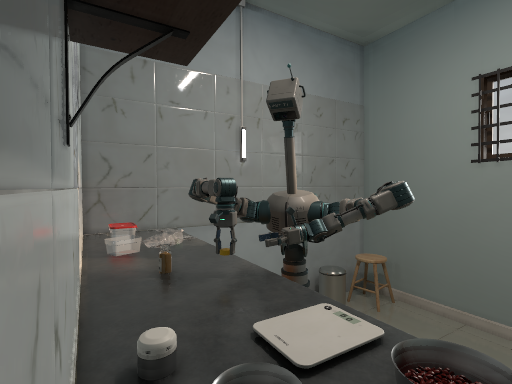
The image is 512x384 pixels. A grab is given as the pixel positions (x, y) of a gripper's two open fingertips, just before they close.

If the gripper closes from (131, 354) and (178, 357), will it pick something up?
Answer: Yes

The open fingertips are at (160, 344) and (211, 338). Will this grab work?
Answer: No

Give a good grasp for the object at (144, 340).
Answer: [[131, 355], [181, 350]]

